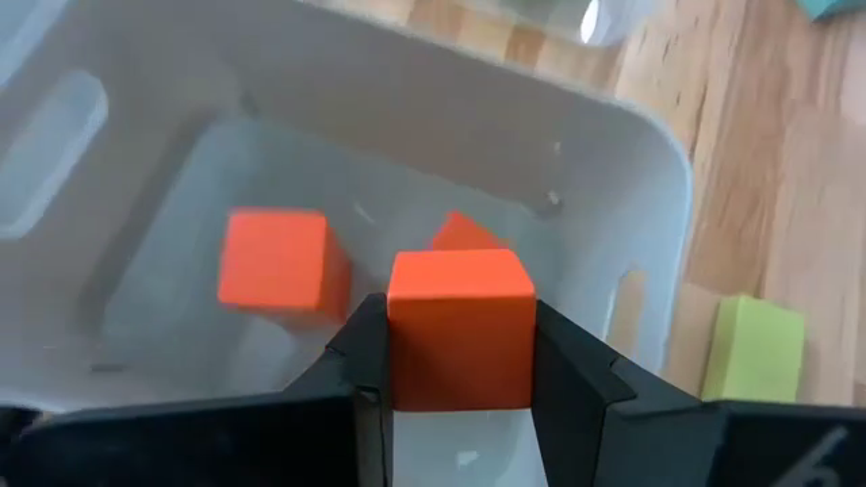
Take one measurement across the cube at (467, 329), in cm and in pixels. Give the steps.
Actual span ≈ 2.9 cm
Edge pixels: (390, 332), (534, 328)
Span in pixels = √((534 - 390)² + (332 - 328)²) = 144 px
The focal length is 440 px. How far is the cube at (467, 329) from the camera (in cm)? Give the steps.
Distance = focal length · actual span / span in pixels = 440 · 2.9 / 144 = 8.9 cm
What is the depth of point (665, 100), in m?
0.223
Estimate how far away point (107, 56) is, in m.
0.147
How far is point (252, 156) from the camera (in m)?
0.200
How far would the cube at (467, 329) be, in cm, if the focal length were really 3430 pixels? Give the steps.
Distance = focal length · actual span / span in pixels = 3430 · 2.9 / 144 = 69.1 cm
